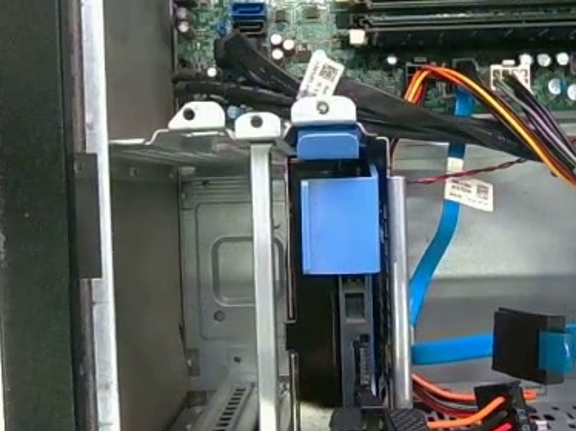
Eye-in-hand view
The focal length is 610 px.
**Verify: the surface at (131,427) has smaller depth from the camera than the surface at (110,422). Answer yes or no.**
no

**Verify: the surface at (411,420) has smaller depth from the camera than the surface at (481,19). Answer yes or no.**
yes

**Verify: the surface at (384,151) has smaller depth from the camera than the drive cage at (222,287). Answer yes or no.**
yes

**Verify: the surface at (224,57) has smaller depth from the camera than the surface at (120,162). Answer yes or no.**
no

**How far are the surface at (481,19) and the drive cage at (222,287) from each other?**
18.6 cm

